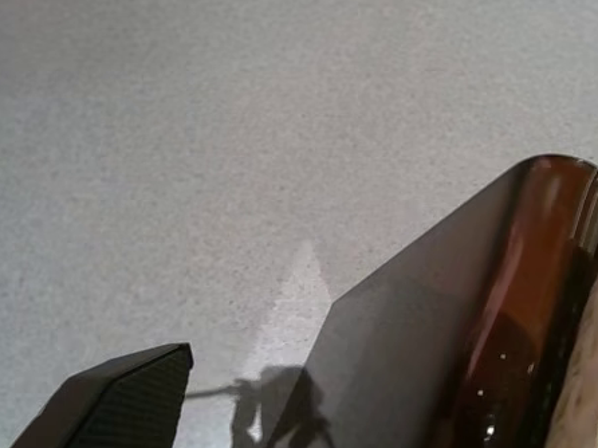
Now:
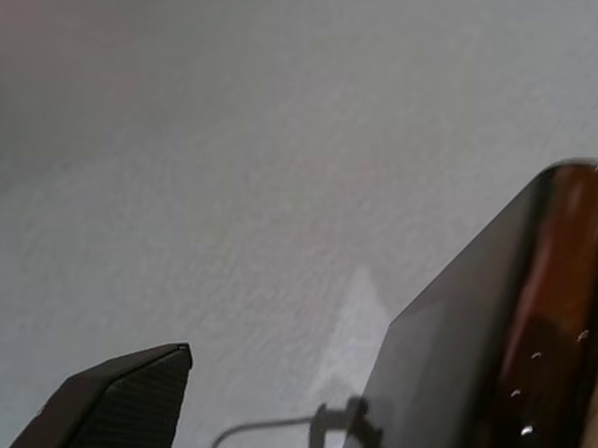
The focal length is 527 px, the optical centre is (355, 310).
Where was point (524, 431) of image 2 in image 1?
[488, 432]
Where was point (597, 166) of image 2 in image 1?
[578, 160]
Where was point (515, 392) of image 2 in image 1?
[480, 392]
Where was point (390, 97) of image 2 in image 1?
[350, 66]
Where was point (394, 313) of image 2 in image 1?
[339, 292]
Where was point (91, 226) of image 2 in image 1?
[8, 167]
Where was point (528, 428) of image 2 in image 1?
[491, 429]
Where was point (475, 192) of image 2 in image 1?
[428, 176]
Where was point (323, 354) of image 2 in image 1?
[261, 330]
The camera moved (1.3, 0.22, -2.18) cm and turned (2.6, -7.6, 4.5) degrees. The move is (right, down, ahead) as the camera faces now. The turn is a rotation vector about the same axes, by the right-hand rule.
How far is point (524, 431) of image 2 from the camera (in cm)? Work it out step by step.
Match in image 1: (488, 432)
Lens distortion: small
With the camera's turn undone = (488, 432) rotated by (-2.6, 7.6, -4.5) degrees = (578, 449)
Shift in x = 578 − 524 = 54 px
Pixels from centre = 578 − 355 = 223 px
Depth = (focal length × move right − pixels from centre × move ahead) / shift = (527 × 1.3 − 223 × (-2.18)) / 54 = (685.1 − (-486.14)) / 54 = 1171.24 / 54 = 21.7 cm
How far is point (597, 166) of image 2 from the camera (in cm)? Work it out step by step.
Match in image 1: (578, 160)
Lens distortion: small
With the camera's turn undone = (578, 160) rotated by (-2.6, 7.6, -4.5) degrees = (650, 156)
Shift in x = 650 − 597 = 53 px
Pixels from centre = 650 − 355 = 295 px
Depth = (focal length × move right − pixels from centre × move ahead) / shift = (527 × 1.3 − 295 × (-2.18)) / 53 = (685.1 − (-643.1)) / 53 = 1328.2 / 53 = 25.1 cm
